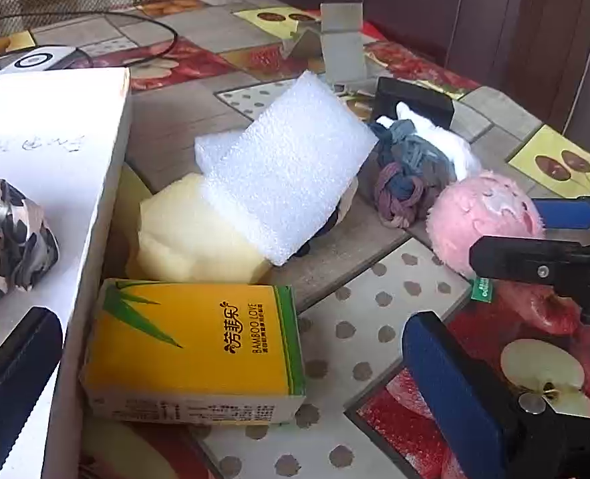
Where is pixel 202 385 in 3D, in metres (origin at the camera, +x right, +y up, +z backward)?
(-0.028, -0.046, -0.120)

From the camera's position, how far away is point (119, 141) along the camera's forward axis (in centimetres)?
20.9

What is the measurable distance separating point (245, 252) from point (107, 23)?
1.495 feet

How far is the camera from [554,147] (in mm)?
352

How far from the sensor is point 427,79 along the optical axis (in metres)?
0.415

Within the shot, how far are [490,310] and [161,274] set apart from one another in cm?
16.3

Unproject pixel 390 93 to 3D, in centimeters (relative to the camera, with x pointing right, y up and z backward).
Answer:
(7.6, 11.0, -29.8)

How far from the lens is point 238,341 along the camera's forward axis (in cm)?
13.5

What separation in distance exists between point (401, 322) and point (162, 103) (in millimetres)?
246

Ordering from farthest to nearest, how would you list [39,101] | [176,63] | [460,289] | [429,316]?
[176,63]
[39,101]
[460,289]
[429,316]

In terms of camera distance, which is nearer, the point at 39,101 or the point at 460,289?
the point at 460,289

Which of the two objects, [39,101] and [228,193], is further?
[39,101]

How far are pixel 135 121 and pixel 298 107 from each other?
6.10 inches

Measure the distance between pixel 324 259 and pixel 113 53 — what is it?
1.116 ft

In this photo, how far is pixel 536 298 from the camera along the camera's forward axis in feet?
0.680

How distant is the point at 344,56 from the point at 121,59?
22.8 cm

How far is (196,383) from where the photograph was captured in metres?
0.121

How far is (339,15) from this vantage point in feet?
1.158

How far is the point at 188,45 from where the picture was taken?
40.9 cm

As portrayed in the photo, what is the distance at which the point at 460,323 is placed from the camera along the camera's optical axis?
0.624 ft

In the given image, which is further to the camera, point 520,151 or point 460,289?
point 520,151

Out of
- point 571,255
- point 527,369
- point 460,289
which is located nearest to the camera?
point 571,255

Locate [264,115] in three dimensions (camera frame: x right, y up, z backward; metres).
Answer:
(-0.013, 0.054, -0.174)
